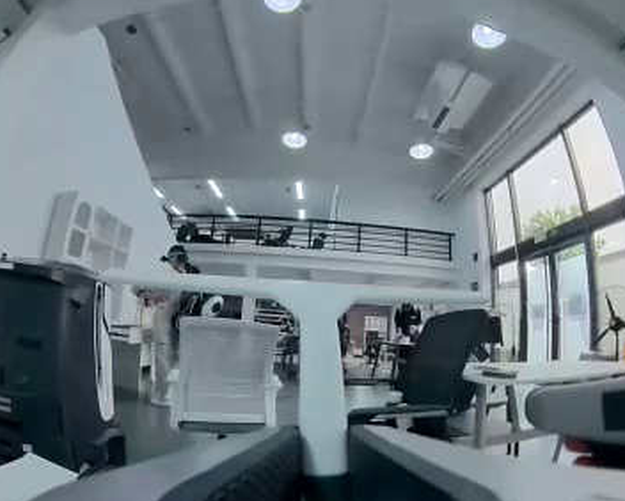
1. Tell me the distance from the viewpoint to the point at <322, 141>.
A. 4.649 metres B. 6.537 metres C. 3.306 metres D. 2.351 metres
B. 6.537 metres
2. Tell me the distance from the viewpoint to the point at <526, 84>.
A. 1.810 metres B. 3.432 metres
B. 3.432 metres
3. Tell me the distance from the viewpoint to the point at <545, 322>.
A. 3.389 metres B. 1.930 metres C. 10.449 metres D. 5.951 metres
A. 3.389 metres
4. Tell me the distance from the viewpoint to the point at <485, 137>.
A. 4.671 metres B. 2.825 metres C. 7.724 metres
A. 4.671 metres
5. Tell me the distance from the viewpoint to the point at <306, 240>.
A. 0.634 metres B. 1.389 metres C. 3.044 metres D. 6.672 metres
D. 6.672 metres
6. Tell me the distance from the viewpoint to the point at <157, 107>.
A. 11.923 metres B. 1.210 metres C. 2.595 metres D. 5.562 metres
D. 5.562 metres
